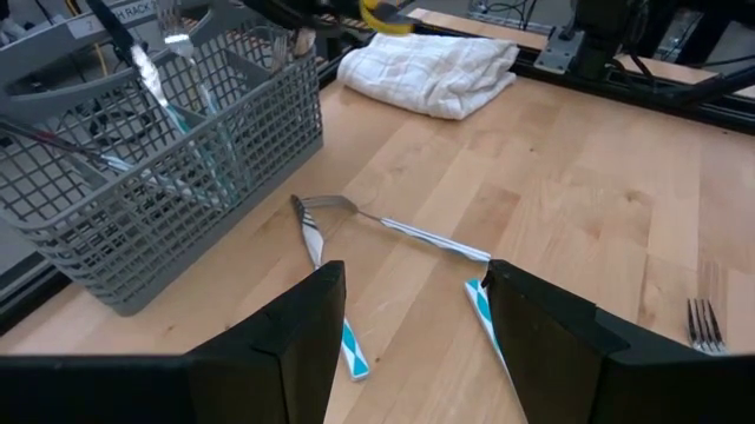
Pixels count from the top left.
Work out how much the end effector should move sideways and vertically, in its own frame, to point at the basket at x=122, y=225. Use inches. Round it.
Aligning the claw with the basket at x=122, y=225 in the tool frame takes 8 in to the left and 2 in down.
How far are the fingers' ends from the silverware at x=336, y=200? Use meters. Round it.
My estimate: 0.34 m.
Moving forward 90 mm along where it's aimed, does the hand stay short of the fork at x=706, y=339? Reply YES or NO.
YES.
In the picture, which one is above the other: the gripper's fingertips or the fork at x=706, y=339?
The gripper's fingertips appear above the fork at x=706, y=339 in the picture.
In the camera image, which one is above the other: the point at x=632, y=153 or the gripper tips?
The point at x=632, y=153 appears above the gripper tips in the camera image.
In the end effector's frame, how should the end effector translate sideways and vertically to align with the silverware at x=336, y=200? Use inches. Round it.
The gripper should go 2 in to the left and 3 in down.
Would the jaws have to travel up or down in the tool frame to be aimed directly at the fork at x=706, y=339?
In the tool frame, pointing straight at the fork at x=706, y=339 requires the gripper to move down.
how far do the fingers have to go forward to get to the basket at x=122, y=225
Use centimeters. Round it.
Close to 18 cm.
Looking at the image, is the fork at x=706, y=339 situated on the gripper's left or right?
Pretty sure it's right.
